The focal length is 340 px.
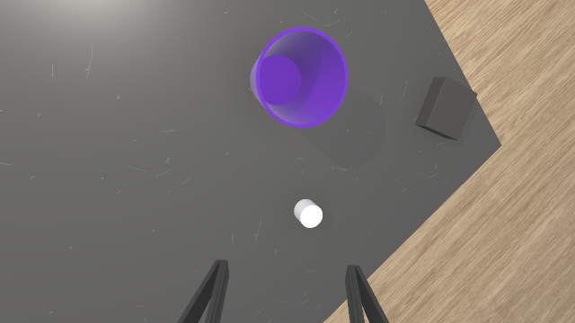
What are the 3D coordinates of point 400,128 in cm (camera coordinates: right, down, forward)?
(13.9, -4.0, 42.3)

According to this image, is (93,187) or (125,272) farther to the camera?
(125,272)

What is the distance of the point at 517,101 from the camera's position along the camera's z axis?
1373 mm

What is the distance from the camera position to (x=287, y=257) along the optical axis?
0.412m

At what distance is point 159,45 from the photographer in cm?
32.2

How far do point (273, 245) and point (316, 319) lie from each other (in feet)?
0.417

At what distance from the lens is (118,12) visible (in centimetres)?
30.7

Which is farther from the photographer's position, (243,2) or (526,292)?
(526,292)

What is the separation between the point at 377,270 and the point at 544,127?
36.78 inches

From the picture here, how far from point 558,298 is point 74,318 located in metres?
2.165

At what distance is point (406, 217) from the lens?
1.492 ft

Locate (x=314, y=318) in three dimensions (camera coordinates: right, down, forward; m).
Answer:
(0.034, 0.204, 0.443)

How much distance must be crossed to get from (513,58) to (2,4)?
1.543 meters

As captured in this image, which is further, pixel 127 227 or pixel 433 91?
pixel 433 91

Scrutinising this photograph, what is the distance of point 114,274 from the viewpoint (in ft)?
1.161

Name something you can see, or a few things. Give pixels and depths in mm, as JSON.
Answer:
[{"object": "cylinder", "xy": [308, 213], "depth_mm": 383}, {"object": "box", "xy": [446, 108], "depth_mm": 411}, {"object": "cup", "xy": [300, 77], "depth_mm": 366}]

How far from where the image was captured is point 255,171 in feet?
1.238

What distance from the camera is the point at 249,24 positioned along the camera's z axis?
34.3cm
